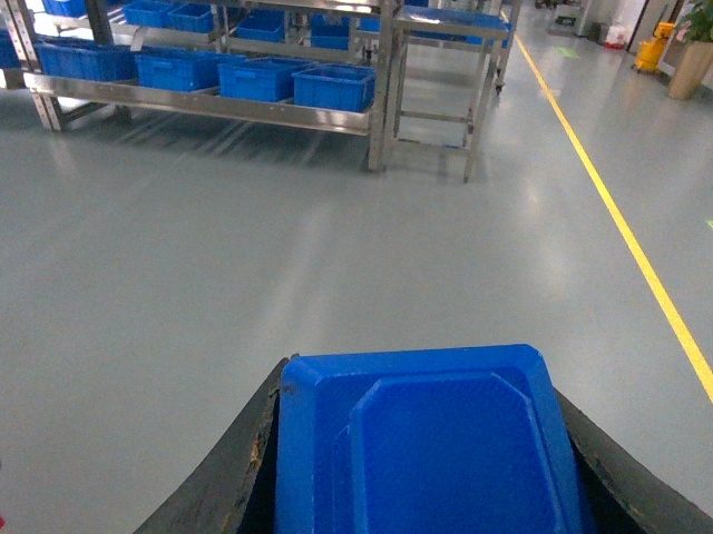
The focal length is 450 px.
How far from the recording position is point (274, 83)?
7.430 ft

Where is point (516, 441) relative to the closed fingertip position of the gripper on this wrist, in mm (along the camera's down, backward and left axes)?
(2, 32, -14)

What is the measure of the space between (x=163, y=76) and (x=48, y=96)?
71.8 centimetres

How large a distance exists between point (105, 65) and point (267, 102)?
88.9 centimetres

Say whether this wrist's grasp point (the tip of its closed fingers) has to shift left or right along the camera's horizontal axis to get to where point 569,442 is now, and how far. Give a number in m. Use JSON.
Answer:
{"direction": "right", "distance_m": 0.026}

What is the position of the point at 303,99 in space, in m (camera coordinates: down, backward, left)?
(-0.904, -2.262, 0.318)

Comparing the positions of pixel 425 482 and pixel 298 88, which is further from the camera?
pixel 298 88

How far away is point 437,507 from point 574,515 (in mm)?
20

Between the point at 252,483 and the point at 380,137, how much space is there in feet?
8.223

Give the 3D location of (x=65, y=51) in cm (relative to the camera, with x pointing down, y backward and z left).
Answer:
(-117.1, -230.1, 155.0)

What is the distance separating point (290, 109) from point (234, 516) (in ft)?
7.916

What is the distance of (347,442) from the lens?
0.064 metres

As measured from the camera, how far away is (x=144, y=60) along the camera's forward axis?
2.317 m

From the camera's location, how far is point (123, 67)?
241.9cm

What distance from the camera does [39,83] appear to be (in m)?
2.410

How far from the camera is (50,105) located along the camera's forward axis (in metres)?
2.587

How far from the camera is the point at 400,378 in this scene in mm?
67

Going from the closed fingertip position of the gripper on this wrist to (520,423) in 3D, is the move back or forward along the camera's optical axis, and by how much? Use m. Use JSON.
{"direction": "back", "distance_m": 0.027}

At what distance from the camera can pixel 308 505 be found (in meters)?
0.067

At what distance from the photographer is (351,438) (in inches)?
2.50

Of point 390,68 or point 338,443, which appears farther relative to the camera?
point 390,68

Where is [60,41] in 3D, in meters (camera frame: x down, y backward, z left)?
(-1.313, -2.472, 1.689)

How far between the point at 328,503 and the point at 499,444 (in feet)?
0.088

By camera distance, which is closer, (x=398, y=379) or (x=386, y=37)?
(x=398, y=379)

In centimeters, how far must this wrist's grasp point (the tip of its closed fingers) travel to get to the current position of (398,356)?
3.2
